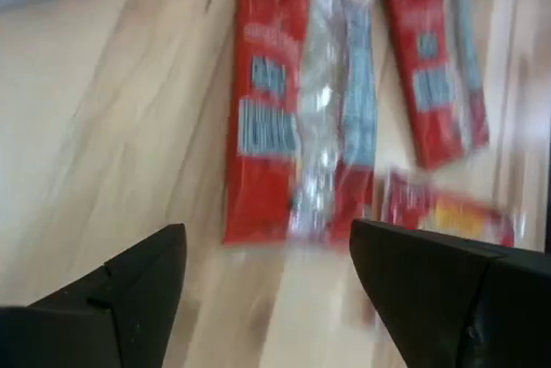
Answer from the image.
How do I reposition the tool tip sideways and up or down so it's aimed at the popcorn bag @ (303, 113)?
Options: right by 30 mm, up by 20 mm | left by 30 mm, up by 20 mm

right by 30 mm, up by 20 mm

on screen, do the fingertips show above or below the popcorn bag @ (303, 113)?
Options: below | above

below

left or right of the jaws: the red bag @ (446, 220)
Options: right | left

right

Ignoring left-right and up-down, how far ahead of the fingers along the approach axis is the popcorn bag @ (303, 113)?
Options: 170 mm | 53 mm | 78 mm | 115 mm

115 mm

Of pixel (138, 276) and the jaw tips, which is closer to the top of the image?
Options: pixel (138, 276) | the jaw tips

the jaw tips

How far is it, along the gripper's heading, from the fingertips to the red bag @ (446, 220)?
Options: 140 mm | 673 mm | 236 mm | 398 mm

140 mm

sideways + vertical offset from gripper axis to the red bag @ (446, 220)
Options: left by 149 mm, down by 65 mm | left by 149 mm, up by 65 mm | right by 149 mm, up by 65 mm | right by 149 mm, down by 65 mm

right by 149 mm, down by 65 mm

